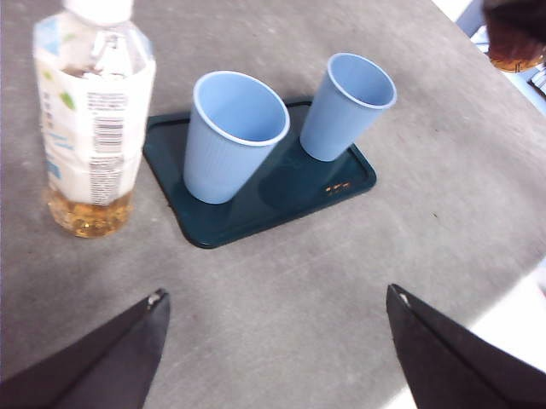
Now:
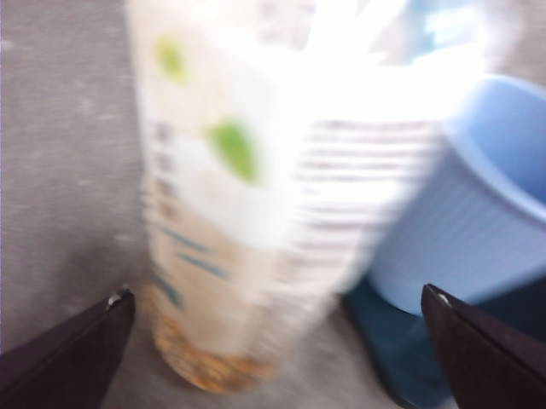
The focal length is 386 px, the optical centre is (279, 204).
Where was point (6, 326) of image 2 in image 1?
out of view
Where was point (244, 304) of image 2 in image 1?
[84, 164]
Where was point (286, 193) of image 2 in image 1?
[86, 114]
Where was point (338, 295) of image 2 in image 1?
[163, 193]
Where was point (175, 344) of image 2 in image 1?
[59, 207]
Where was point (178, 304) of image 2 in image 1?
[58, 174]
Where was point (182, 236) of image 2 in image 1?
[55, 135]
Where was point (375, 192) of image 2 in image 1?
[115, 115]
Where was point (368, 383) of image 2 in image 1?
[176, 234]
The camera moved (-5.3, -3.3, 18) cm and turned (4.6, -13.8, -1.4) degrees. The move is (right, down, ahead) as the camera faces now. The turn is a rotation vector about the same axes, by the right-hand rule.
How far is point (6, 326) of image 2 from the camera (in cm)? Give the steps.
Same point in image 1: out of view, so can't triangulate
Depth by eye: about 17.5 cm
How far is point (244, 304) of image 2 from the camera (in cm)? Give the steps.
Same point in image 1: (84, 164)
Lens distortion: small
With the camera's turn undone = (84, 164) rotated by (-4.6, 13.8, 1.4) degrees = (191, 194)
Disparity in y = 194 - 304 = -110 px
Pixels from centre = 194 - 204 = -10 px
Depth = (focal length * move down - pixels from centre * move ahead) / disparity = (386 * (-3.3) - (-10) * 18) / (-110) = (-1273.8 - (-180)) / (-110) = -1093.8 / (-110) = 9.9 cm
